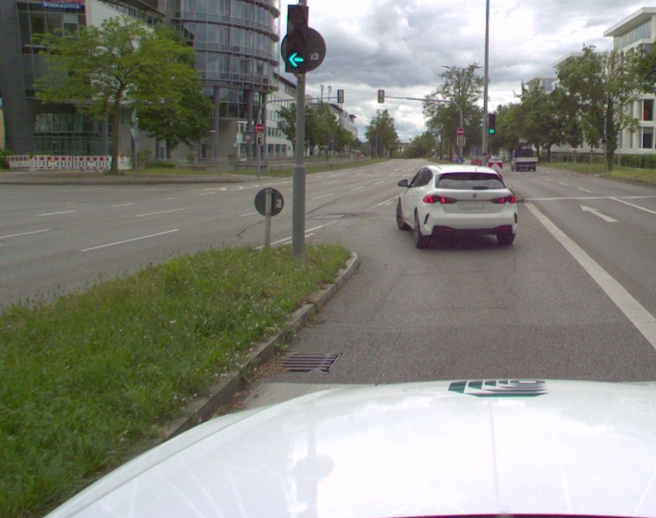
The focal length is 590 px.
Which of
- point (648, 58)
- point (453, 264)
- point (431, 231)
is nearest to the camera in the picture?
point (453, 264)

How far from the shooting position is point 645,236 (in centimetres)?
1050

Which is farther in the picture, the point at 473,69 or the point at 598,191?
the point at 473,69

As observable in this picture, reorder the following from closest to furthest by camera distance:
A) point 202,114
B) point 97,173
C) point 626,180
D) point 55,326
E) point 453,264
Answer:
point 55,326 < point 453,264 < point 626,180 < point 97,173 < point 202,114

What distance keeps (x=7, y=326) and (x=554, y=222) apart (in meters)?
10.8

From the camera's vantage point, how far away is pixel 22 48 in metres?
56.6

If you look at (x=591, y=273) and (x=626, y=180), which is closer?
(x=591, y=273)

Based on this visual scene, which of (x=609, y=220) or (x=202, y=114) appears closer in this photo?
(x=609, y=220)

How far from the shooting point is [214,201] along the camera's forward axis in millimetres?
24535

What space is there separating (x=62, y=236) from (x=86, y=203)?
11453 mm

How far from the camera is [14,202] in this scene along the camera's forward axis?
2671 centimetres

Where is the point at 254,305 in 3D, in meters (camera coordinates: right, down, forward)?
(-0.57, 0.38, 5.77)

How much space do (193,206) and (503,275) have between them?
16.4m

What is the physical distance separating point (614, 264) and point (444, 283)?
253 cm

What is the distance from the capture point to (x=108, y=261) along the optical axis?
10858mm

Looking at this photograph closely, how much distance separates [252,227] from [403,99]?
99.2ft

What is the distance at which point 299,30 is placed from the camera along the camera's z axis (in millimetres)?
7530

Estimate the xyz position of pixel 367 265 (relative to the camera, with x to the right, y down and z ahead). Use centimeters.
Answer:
(68, 9, 943)

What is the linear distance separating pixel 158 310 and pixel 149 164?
46588 mm

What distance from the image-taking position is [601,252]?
897 cm

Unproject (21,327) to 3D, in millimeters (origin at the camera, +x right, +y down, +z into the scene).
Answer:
(-2321, 471, 5764)

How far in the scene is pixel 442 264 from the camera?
9062 mm

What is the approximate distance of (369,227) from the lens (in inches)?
553
